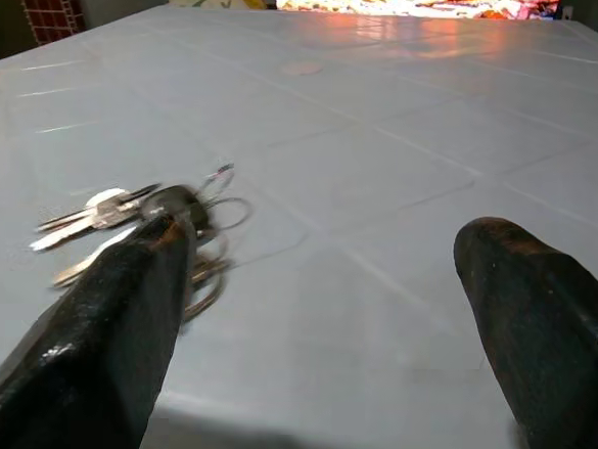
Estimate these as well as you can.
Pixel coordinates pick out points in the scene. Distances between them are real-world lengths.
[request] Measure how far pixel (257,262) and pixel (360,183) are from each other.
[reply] 3.6 inches
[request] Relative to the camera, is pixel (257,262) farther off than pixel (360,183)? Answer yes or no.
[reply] no
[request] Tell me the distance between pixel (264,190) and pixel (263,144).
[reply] 2.6 inches
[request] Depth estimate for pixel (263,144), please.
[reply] 11.9 inches
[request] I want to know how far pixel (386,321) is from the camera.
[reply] 6.7 inches
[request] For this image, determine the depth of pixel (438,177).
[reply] 10.2 inches
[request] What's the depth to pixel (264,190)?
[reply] 9.8 inches
